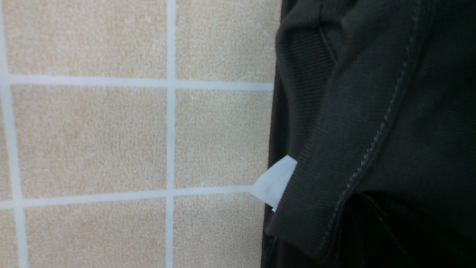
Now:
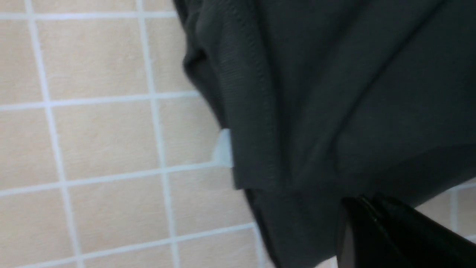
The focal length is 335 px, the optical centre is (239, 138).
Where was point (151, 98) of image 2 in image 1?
[169, 86]
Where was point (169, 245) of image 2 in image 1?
out of view
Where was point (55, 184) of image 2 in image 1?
[7, 203]
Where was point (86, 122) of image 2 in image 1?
[65, 113]
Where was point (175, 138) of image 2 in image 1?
[194, 149]
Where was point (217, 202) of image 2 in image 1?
[237, 240]
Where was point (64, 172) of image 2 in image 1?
[21, 184]
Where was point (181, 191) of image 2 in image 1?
[191, 223]
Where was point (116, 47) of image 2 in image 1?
[126, 2]
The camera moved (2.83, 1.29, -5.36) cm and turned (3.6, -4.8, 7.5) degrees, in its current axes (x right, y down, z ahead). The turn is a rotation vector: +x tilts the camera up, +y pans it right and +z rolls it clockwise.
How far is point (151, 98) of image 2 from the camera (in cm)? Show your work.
In image 1: (169, 86)
Lens distortion: small
Without the rotation = (169, 86) rotated by (-3.6, 4.8, -7.5) degrees = (193, 115)
Disparity in x = 193 − 151 = 42 px
Pixels from centre = 193 − 239 = -46 px
Depth = (focal length × move right − pixels from centre × move ahead) ÷ disparity = (335 × 2.83 − (-46) × (-5.36)) ÷ 42 = (948.05 − 246.56) ÷ 42 = 701.49 ÷ 42 = 16.7 cm
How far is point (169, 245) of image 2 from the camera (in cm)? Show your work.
In image 1: out of view, so can't triangulate
Depth ≈ 18.2 cm
